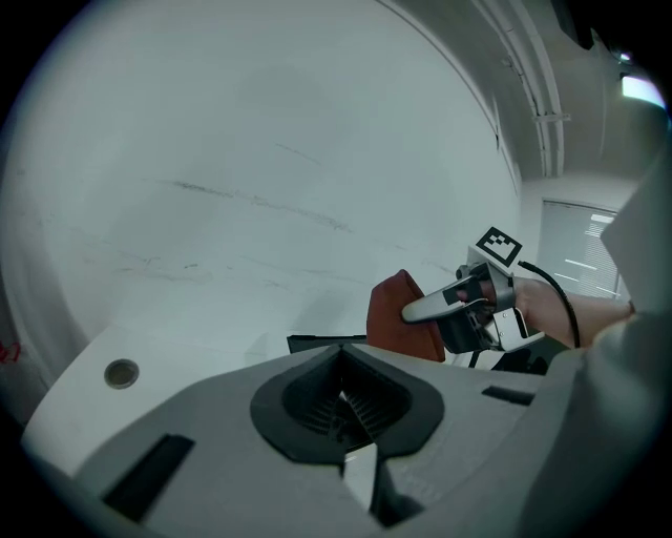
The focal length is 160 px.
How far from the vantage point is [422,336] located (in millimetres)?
184

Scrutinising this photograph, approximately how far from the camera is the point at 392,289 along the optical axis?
0.723 ft

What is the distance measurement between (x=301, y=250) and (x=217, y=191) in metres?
0.182

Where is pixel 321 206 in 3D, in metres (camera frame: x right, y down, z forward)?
(-0.030, -0.121, 0.293)

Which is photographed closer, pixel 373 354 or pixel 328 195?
pixel 373 354

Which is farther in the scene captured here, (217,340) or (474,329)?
(217,340)

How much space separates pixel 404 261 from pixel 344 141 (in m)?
0.332

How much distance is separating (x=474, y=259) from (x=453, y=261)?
458 mm

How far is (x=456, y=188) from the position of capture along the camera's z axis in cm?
46.6

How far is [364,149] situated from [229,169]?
273 mm

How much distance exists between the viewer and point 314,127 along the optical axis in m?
0.245

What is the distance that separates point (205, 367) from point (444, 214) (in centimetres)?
79.2

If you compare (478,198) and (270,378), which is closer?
(270,378)

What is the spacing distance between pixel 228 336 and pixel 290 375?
301 mm

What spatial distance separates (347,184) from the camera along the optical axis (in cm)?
30.2

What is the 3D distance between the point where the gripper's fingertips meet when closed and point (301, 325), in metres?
0.252

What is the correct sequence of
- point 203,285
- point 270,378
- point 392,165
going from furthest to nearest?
1. point 392,165
2. point 203,285
3. point 270,378

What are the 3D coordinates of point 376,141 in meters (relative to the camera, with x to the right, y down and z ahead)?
(0.090, -0.294, 0.303)

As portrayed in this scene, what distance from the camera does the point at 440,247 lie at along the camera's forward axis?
1.597ft

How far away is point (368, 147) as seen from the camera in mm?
299

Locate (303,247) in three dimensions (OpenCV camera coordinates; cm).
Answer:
(-6.4, -4.1, 29.9)

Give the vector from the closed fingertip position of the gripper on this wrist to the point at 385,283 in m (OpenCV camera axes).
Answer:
(0.065, -0.032, 0.122)

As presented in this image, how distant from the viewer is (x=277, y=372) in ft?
0.221

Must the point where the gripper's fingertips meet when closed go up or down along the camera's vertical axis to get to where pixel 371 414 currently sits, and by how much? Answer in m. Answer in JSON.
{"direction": "down", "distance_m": 0.034}

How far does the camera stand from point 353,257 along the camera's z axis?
350 mm

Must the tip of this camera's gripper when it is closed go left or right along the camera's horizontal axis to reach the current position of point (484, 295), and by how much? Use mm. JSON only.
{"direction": "right", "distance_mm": 173}

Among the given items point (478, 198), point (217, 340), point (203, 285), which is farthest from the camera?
point (478, 198)
